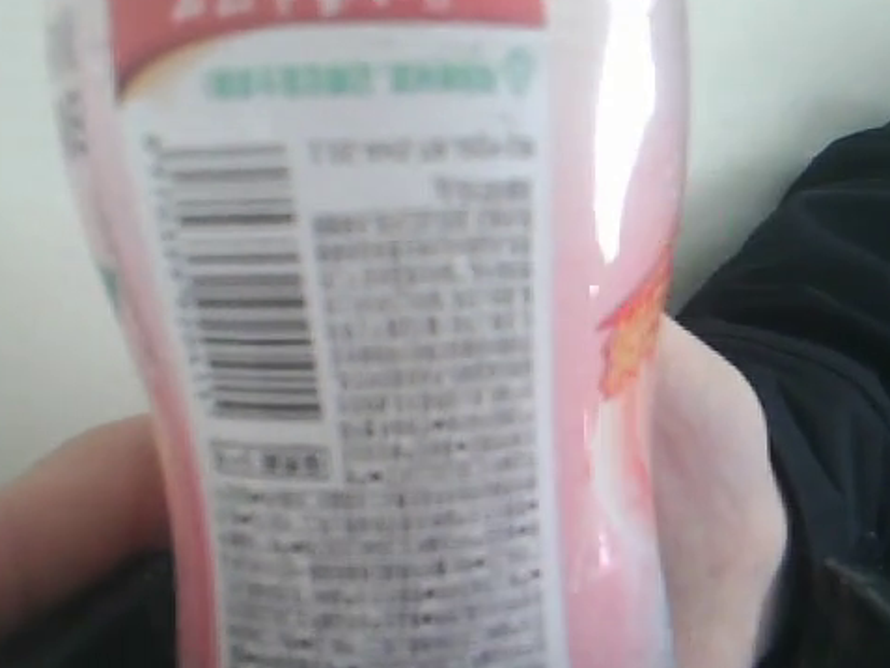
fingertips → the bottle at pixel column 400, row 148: 70 mm
